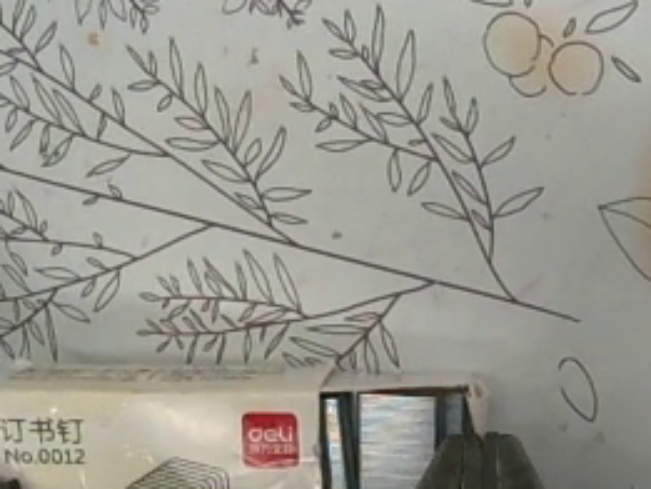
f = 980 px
How much distance separates the camera from pixel (213,470)? Use a full sentence.
The range from the camera to pixel (213,470) is 16 cm.
How much distance separates the camera from pixel (622,385)? Use a full sentence.
The range from the camera to pixel (622,385) is 15 cm.
How much distance separates the camera from pixel (542,48)? Use a full sentence.
The range from the camera to pixel (542,48) is 15 cm.
How much distance separates the camera from pixel (26,410)? Use a full sentence.
The range from the camera to pixel (26,410) is 16 cm.
How much distance separates the camera from pixel (602,38)? Use a full sentence.
The range from the camera to pixel (602,38) is 14 cm.
